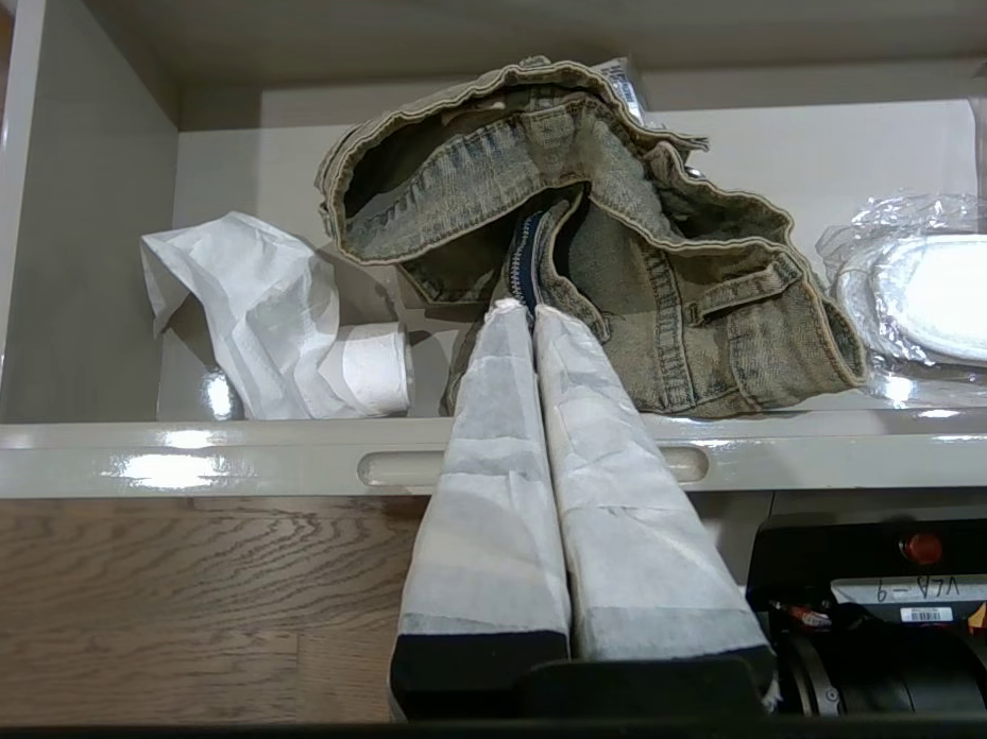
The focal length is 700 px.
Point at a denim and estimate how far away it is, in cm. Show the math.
Pixel: (636, 282)
Opposite edges: (390, 113), (837, 392)
Apparent size = sqrt((837 - 390)^2 + (392 - 113)^2) = 527 px
Actual size ≈ 21.7 cm
Distance from the camera = focal length * actual size / apparent size = 700 * 21.7 / 527 = 28.8 cm
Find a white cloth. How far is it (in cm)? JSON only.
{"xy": [265, 314], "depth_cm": 39.6}
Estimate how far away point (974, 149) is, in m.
0.477
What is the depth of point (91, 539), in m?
0.856
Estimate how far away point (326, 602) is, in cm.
82.0
